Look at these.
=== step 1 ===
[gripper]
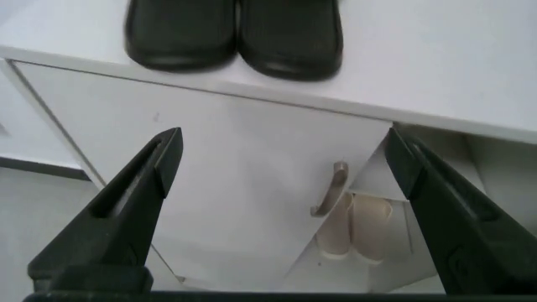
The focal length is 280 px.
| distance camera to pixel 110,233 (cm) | 7.8 |
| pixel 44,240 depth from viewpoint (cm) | 73.5 |
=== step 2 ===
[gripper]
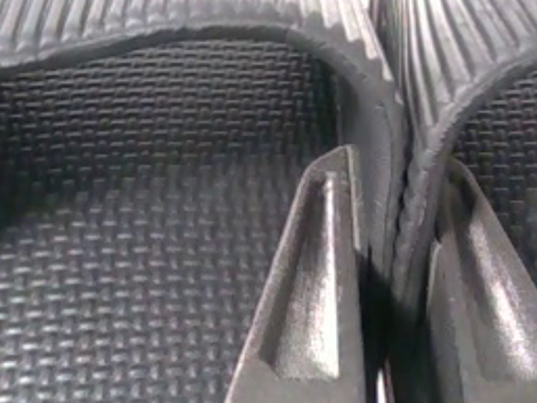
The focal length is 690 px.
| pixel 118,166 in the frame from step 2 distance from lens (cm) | 16.4 |
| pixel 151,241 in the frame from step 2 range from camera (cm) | 15.9 |
